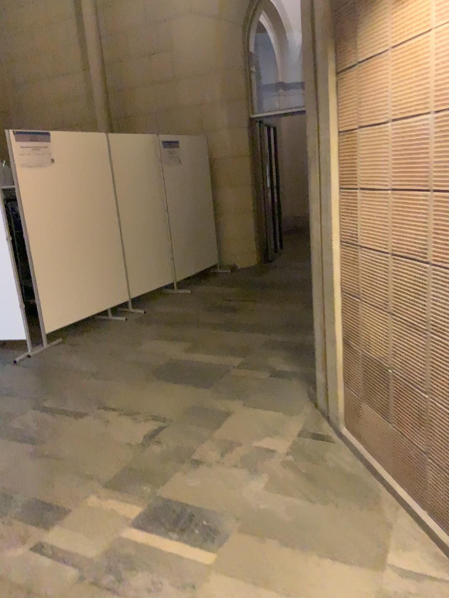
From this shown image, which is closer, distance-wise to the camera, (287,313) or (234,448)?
(234,448)

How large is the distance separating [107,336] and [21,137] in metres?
1.91

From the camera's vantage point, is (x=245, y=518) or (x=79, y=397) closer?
(x=245, y=518)

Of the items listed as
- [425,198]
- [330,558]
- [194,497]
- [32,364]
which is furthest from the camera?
[32,364]

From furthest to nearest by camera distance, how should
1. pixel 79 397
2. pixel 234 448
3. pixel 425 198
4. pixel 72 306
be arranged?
pixel 72 306 > pixel 79 397 > pixel 234 448 > pixel 425 198

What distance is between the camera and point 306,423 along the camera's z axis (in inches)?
113

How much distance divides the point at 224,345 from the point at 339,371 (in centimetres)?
172

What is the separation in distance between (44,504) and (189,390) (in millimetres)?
1304

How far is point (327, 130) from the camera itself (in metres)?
2.41

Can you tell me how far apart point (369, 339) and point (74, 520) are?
1.55m

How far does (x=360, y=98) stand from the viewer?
2061mm

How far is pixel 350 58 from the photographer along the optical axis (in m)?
2.11

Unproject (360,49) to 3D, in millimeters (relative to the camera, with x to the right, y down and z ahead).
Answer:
(553, -986, 2014)

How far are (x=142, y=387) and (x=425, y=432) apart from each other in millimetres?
2130

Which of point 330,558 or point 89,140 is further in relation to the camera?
point 89,140

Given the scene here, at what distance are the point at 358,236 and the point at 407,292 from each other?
439 millimetres

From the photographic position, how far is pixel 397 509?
2092 millimetres

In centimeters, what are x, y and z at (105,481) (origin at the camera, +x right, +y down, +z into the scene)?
(-59, 94, 249)

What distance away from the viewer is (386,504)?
2127 mm

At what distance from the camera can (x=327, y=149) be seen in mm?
2432

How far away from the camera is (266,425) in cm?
289

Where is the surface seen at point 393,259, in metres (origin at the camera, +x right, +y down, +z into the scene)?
(0.67, -0.13, 1.98)

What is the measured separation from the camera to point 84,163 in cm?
495
